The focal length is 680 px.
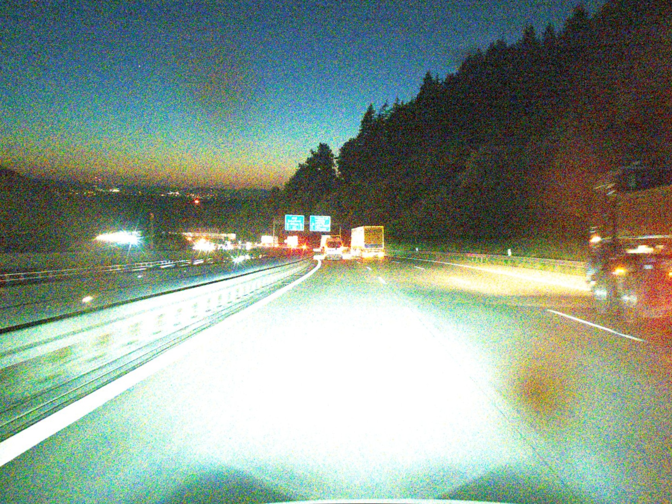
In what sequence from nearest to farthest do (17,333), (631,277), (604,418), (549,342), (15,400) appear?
(604,418) < (15,400) < (17,333) < (549,342) < (631,277)

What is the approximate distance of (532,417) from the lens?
624 cm

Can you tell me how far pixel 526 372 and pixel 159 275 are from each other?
5.82 metres

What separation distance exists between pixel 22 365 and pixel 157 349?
8.97ft

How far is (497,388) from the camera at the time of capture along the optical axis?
759 cm

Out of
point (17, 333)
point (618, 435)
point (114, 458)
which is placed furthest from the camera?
point (17, 333)

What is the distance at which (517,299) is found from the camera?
20.8 meters

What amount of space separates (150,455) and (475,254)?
63.2m

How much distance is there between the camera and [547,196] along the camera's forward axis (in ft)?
222

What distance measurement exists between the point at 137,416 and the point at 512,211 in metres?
66.4

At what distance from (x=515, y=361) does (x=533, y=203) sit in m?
63.0

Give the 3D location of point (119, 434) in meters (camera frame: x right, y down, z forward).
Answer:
(-1.78, 1.44, 5.66)

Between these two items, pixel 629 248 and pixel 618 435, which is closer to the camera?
pixel 618 435

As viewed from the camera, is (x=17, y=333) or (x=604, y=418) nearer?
(x=604, y=418)

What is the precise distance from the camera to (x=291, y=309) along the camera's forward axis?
17.2m

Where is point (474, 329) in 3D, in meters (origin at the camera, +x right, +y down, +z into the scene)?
(2.69, 1.44, 13.07)

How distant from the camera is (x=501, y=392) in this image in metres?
7.37

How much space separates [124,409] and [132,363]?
2967mm

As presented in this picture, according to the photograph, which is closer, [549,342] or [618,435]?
[618,435]

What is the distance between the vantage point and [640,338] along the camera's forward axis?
12.0 metres

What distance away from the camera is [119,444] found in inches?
211

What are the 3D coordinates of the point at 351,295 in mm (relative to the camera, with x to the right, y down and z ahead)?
(535, 1365, 22606)

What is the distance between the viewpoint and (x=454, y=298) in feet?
69.5
